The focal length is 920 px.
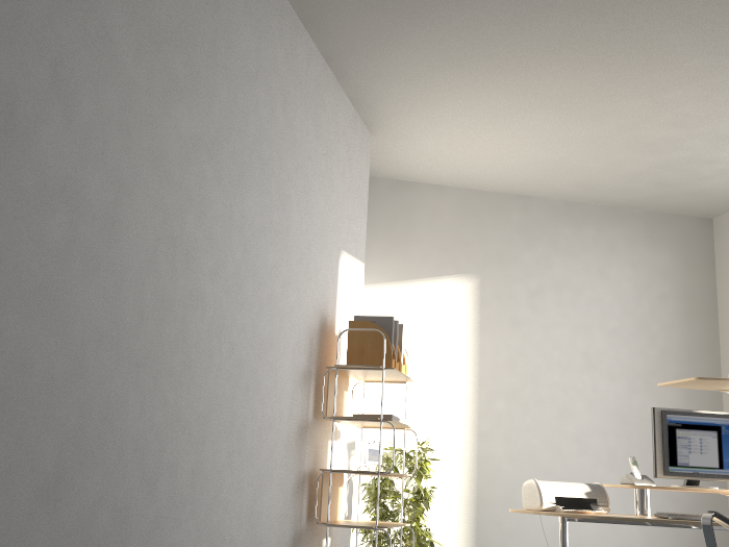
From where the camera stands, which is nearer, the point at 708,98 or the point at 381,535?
the point at 708,98

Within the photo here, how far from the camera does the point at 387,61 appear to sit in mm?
4874

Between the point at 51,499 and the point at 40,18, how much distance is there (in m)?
1.24

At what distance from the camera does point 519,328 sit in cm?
677

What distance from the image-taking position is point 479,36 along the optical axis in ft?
14.9

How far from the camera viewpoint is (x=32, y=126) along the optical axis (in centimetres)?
231

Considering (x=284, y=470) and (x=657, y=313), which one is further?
(x=657, y=313)

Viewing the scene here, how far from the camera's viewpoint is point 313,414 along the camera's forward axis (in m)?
4.69

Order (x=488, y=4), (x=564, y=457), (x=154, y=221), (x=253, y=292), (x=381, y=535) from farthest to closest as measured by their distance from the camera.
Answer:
(x=564, y=457) → (x=381, y=535) → (x=488, y=4) → (x=253, y=292) → (x=154, y=221)

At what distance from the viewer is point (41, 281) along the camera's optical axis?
2356mm

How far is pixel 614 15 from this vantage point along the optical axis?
427 cm

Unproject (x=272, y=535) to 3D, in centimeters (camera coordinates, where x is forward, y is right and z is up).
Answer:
(408, -40, -113)

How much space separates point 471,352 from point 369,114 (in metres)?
2.00

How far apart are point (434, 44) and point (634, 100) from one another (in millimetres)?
1313

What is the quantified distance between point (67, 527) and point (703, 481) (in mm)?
5525

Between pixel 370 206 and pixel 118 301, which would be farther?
pixel 370 206

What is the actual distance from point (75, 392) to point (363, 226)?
336 cm

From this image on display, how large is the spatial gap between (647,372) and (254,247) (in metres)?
4.09

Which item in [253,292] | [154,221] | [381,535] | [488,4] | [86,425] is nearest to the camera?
[86,425]

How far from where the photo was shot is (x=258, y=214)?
12.8 feet

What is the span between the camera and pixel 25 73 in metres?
2.28

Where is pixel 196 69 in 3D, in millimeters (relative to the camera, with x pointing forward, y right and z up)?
(3277, -604, 733)

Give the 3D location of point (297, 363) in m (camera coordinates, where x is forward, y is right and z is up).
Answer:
(4.43, -0.32, -0.42)
